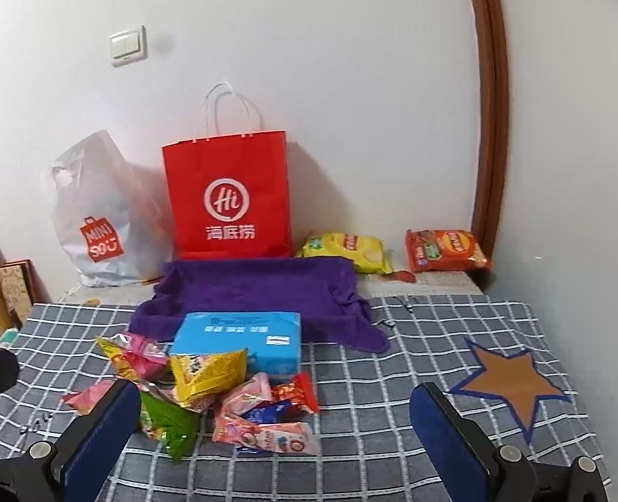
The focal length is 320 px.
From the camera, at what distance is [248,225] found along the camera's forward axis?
60.1cm

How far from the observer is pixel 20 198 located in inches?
24.59

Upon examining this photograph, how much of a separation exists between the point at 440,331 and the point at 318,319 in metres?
0.195

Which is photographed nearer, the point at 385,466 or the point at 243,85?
the point at 385,466

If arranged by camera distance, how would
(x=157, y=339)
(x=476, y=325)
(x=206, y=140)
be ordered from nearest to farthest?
(x=157, y=339)
(x=476, y=325)
(x=206, y=140)

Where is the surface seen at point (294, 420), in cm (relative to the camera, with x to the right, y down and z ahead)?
(-1.2, 18.3, 31.6)

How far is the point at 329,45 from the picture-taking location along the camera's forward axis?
1.865 ft

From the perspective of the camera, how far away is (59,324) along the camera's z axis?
443mm

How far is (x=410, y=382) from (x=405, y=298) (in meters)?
0.192

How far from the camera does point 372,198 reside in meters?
0.710

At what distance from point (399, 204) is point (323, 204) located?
17.6cm

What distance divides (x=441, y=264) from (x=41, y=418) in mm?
758

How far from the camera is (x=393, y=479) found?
0.242 metres

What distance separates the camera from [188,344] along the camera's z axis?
1.153 feet

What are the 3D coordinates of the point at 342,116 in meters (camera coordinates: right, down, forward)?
(0.075, -0.285, 0.636)

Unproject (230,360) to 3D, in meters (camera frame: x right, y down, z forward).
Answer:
(-0.082, 0.114, 0.317)

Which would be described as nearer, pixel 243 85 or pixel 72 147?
pixel 72 147

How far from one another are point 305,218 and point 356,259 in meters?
0.162

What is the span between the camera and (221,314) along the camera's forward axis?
15.82 inches

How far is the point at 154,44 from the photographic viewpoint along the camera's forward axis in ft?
1.739

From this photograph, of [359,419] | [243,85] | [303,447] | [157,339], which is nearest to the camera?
[303,447]

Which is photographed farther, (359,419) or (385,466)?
(359,419)

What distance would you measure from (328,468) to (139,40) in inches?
32.02
